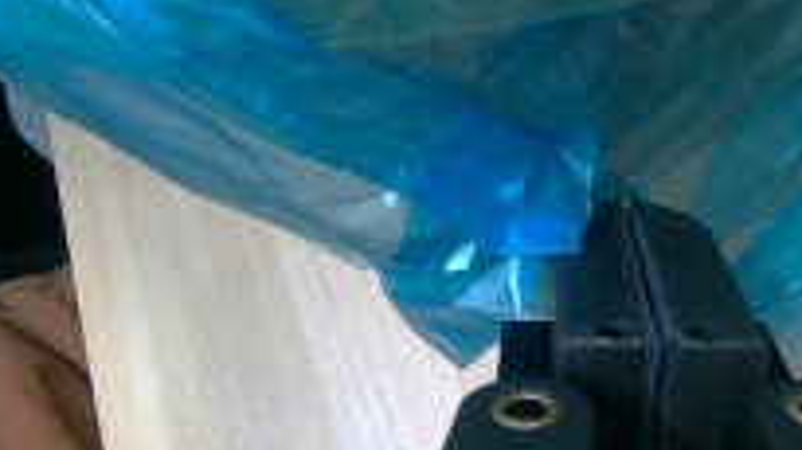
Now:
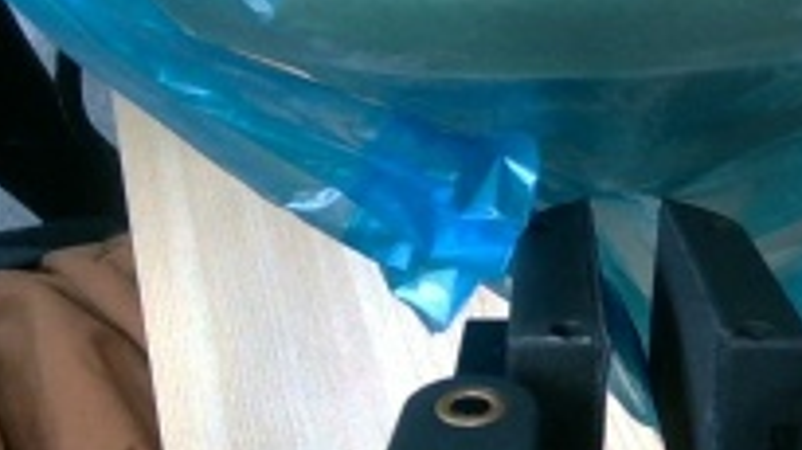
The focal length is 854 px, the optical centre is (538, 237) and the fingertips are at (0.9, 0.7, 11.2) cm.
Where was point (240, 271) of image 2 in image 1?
[180, 294]
